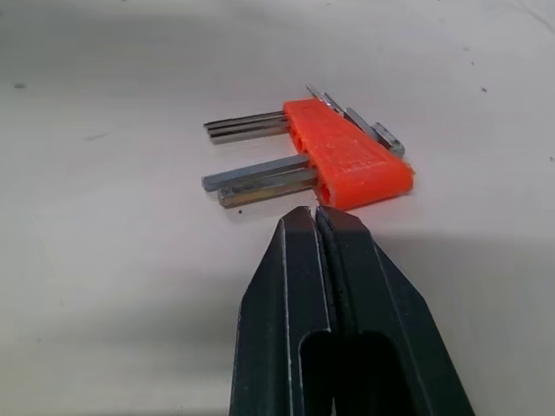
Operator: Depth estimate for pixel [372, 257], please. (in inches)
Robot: approx. 2.8 in
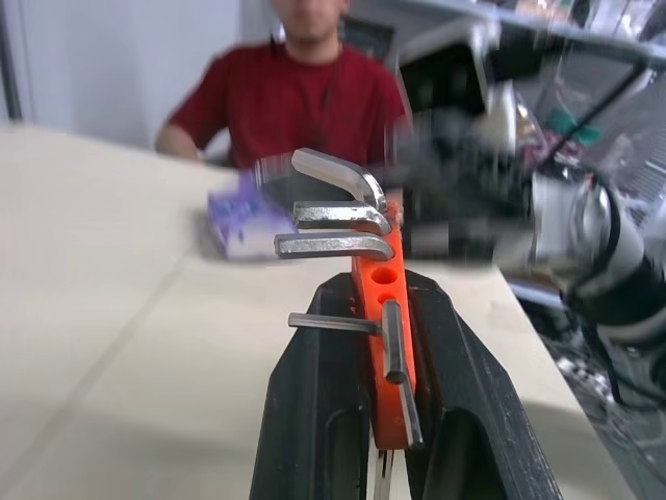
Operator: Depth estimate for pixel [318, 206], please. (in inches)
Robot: approx. 3.0 in
